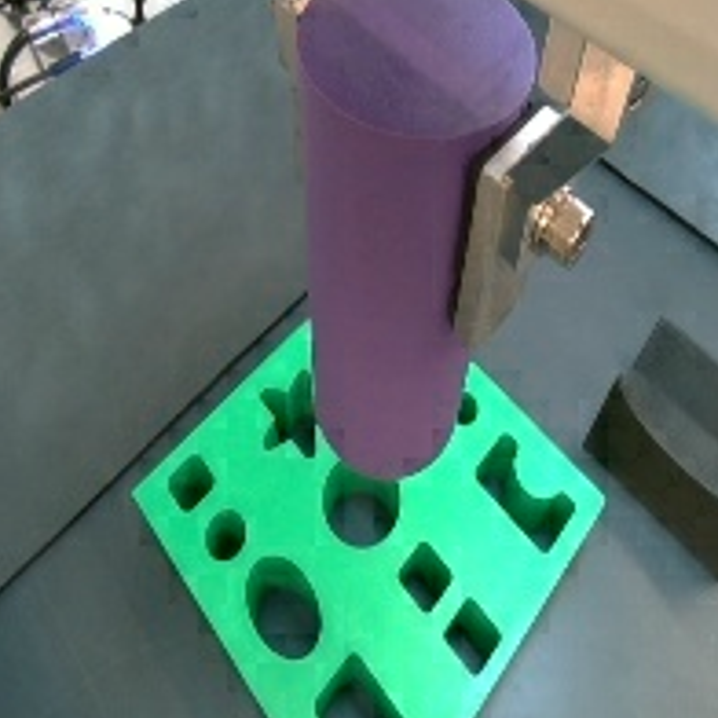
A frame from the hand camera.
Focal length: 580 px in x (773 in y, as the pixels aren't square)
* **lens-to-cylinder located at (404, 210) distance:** 113 millimeters
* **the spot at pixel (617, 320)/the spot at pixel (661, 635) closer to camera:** the spot at pixel (661, 635)
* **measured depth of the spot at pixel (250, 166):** 478 millimeters
